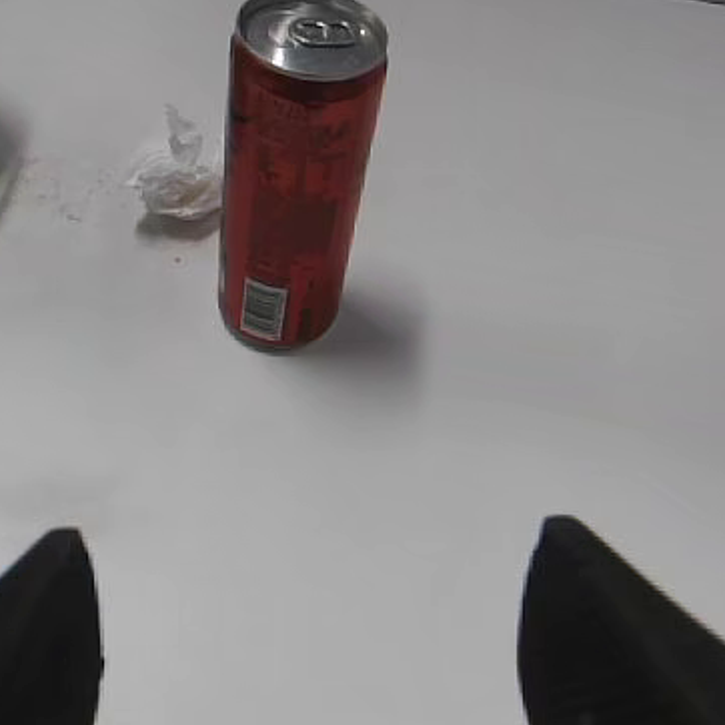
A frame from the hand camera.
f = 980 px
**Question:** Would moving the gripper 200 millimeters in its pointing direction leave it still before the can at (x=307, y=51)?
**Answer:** yep

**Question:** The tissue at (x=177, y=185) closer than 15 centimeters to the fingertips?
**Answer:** nope

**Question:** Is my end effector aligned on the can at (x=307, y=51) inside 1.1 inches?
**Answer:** nope

